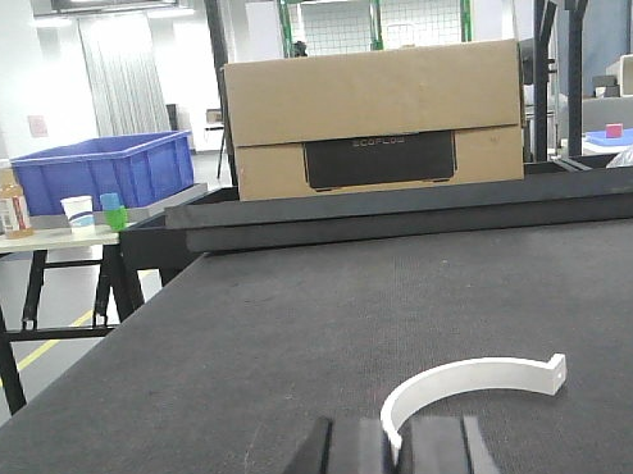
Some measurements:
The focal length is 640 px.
| the black panel seen at (376, 160) est. width | 73 mm |
| the black panel seen at (376, 160) len | 242 mm |
| distance the cardboard box seen at (373, 89) to the blue bin seen at (96, 165) | 936 mm |
| nearer item, the black panel seen at (376, 160) vs the blue bin seen at (96, 165) | the black panel |
| camera range to the cardboard box seen at (373, 89) | 999 mm |
